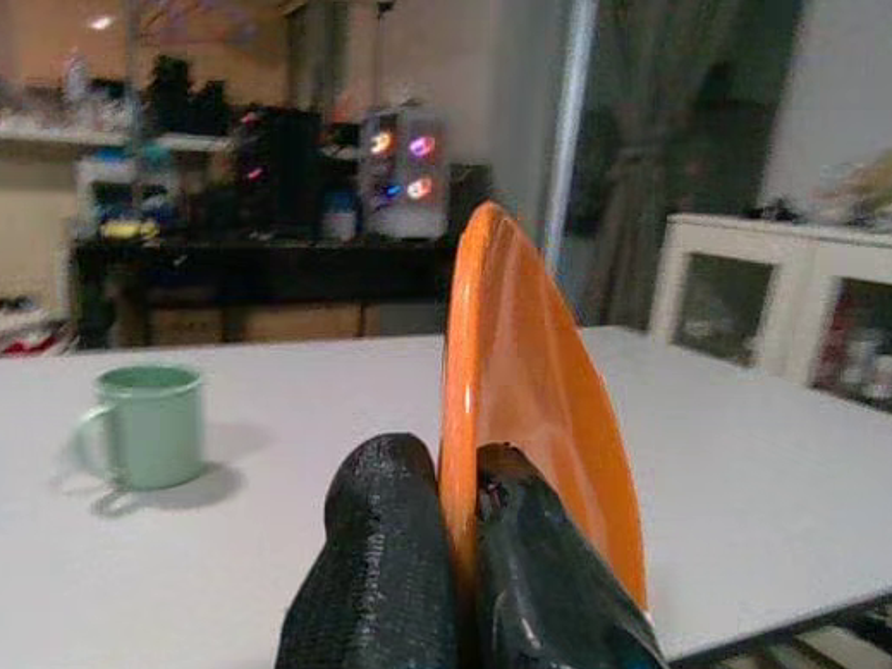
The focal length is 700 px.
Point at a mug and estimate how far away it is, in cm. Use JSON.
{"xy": [148, 413], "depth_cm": 50.0}
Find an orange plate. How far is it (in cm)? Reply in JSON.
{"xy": [523, 382], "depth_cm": 18.5}
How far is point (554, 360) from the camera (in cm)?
19.8
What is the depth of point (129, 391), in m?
0.506
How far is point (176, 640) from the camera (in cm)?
37.6
